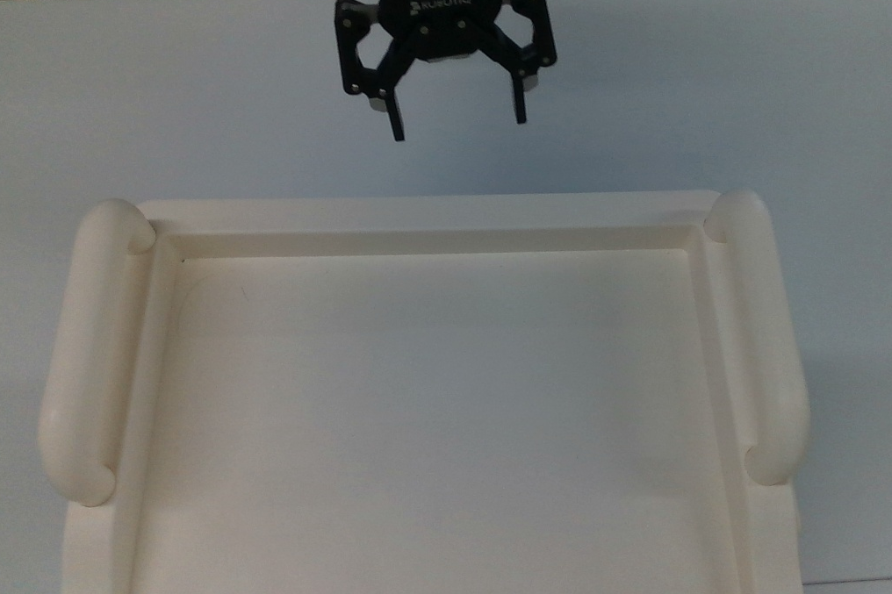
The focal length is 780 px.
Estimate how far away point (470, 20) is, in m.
0.52
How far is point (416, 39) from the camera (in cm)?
52.7
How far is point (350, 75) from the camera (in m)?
0.55
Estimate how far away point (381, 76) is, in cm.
55.1
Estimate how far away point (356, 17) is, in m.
0.53
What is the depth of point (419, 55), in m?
0.55
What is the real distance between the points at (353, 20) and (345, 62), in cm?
3.1
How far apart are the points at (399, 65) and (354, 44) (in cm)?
3.3
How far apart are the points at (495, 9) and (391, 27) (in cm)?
7.2
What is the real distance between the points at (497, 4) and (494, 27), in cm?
3.3
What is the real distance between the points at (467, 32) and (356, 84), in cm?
8.8
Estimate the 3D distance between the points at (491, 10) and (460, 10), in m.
0.02
